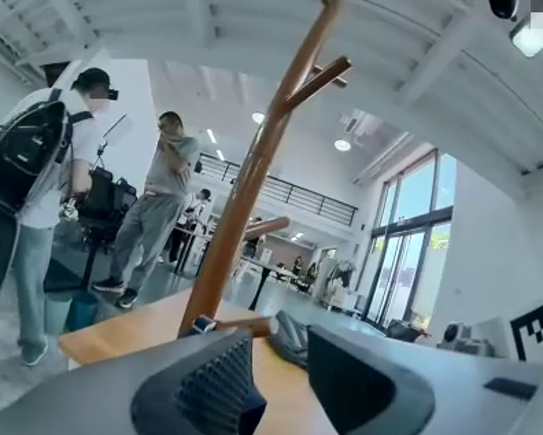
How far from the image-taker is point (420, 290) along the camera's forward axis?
3.462 meters

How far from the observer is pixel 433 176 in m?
3.896

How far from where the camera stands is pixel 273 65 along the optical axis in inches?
66.94

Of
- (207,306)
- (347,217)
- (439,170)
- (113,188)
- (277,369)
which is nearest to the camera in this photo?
(207,306)

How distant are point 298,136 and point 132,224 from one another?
5877 mm

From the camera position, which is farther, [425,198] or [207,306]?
[425,198]

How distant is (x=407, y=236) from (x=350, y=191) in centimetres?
244.4

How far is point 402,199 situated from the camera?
5.119 metres

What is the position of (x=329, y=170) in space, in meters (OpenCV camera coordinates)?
(1.853, -1.501, 6.375)

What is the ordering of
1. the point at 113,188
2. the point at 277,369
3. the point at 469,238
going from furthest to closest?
the point at 113,188 > the point at 469,238 > the point at 277,369

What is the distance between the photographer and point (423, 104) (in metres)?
1.582

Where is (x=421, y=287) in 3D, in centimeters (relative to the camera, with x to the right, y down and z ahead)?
(300.5, 140.1, 345.5)

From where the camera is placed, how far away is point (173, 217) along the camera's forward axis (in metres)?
1.696

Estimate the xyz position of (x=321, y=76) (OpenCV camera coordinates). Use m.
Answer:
(0.057, -0.165, 0.210)

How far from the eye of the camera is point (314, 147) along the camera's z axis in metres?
6.384

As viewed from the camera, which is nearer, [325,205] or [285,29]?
[285,29]

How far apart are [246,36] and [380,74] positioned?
1336mm

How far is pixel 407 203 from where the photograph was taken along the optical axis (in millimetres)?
4807

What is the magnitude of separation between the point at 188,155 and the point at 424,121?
2183 millimetres

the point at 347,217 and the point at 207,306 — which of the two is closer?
the point at 207,306

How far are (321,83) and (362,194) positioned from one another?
674.8cm

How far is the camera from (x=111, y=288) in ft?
5.144

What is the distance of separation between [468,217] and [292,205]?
458.2cm
